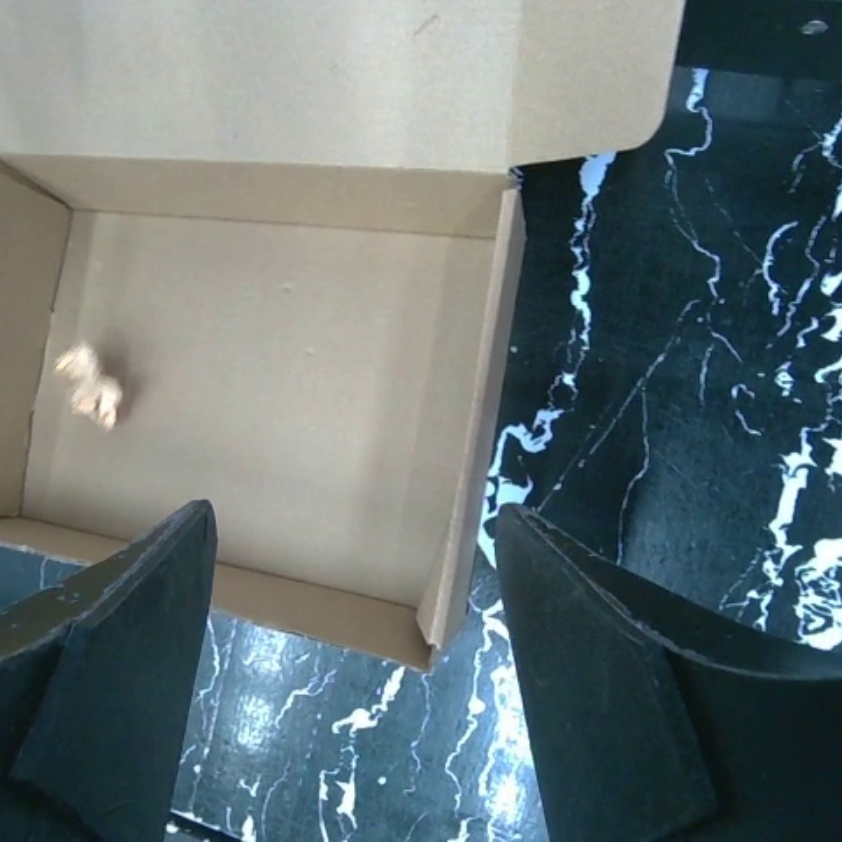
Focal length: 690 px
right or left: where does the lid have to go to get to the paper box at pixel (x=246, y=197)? left
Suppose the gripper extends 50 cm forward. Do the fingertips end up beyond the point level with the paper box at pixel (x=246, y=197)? yes
